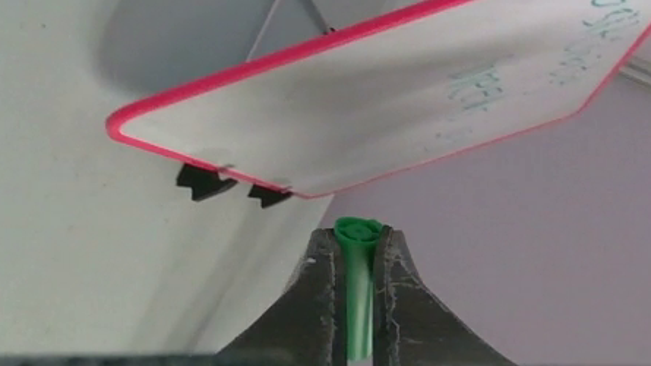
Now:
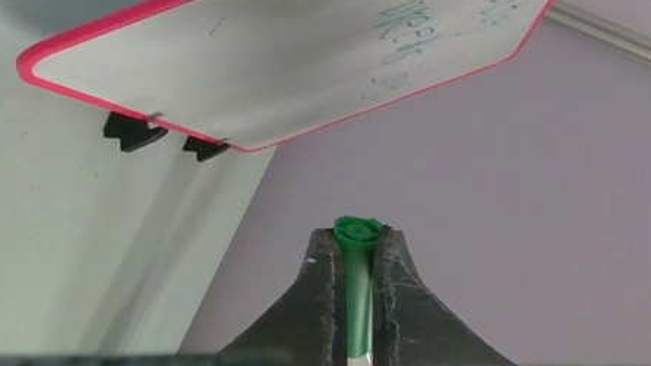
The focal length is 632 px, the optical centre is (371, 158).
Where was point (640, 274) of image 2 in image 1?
out of view
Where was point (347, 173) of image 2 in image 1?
[405, 220]
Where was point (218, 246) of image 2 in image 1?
[276, 289]
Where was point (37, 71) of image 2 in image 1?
[123, 129]
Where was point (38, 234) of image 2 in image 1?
[111, 279]
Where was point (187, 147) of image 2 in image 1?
[252, 194]
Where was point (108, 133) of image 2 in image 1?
[181, 183]
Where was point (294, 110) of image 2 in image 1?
[359, 162]
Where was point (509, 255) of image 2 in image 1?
[570, 312]
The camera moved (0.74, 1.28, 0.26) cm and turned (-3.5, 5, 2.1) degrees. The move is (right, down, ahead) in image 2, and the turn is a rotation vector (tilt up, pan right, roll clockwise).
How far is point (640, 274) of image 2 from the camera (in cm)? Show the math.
Same point in image 1: out of view, so can't triangulate
Estimated depth: about 91.2 cm
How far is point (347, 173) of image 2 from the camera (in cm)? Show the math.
Same point in image 1: (405, 220)
Lens distortion: small
Without the rotation = (405, 220) rotated by (3.5, -5, -2.1) degrees = (351, 181)
Disparity in y = 181 - 173 = 8 px, too small to triangulate
Estimated depth: about 94.1 cm
